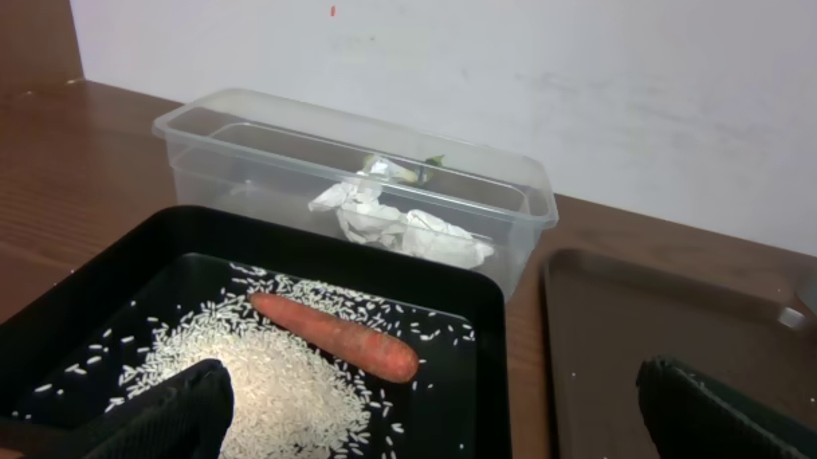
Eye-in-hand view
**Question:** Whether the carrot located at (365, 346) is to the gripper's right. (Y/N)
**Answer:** N

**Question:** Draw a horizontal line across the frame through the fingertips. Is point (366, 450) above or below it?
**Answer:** below

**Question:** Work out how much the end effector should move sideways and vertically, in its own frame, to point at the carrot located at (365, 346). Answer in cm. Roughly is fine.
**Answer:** 4 cm to the left, then 12 cm down

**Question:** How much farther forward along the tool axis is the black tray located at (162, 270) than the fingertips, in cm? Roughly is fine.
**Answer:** ~21 cm

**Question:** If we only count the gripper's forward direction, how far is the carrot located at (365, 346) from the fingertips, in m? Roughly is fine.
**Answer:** ~0.15 m

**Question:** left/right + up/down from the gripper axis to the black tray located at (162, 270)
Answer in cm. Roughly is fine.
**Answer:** 21 cm to the left, then 11 cm down

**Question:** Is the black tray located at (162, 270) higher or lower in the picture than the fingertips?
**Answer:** higher

